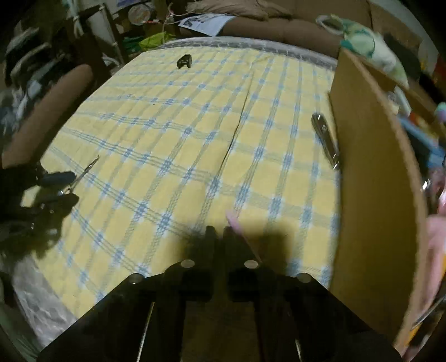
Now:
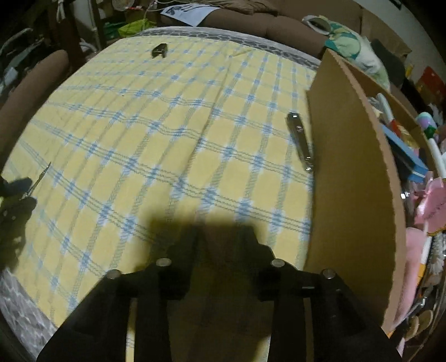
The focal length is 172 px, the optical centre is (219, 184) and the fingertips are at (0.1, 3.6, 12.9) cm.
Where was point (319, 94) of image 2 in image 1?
[340, 95]
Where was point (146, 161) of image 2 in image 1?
[181, 163]
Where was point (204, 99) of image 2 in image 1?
[233, 105]
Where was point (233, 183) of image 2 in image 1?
[265, 181]
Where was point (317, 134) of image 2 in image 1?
[341, 133]
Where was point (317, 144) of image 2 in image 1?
[342, 143]
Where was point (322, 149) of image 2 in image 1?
[346, 147]
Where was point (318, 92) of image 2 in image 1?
[339, 92]
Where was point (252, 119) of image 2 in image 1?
[279, 121]
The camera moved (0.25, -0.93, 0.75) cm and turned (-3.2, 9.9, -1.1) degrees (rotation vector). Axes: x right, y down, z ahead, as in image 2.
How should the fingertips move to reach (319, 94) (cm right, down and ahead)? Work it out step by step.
Match in image 1: (340, 95)
Lens distortion: too large to triangulate
Depth by eye ≈ 16.3 cm
Right of the camera ≈ 12.4 cm
Down from the camera ≈ -11.1 cm
Offset = (right, down, depth) - fingertips = (12.4, -11.1, 16.3) - (0.1, 3.6, 12.9) = (12.3, -14.7, 3.4) cm
Between the fingers? no
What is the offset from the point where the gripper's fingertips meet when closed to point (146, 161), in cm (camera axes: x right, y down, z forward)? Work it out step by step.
Match in image 1: (181, 163)
Lens distortion: small
Corrected for the turn = (181, 163) rotated by (3.2, -9.9, 1.1) degrees = (148, 151)
Shift in y = 151 - 161 = -10 px
Pixels from centre = 151 - 184 = -33 px
Depth = (focal length · move down - pixels from centre · move ahead) / shift = (172 · (-0.93) - (-33) · 0.75) / (-10) = (-159.96 - (-24.75)) / (-10) = -135.21 / (-10) = 13.5 cm
Right of the camera ≈ -6.1 cm
Down from the camera ≈ -2.0 cm
Offset = (right, down, depth) - fingertips = (-6.1, -2.0, 13.5) - (0.1, 3.6, 12.9) = (-6.2, -5.6, 0.6) cm
Between the fingers? no
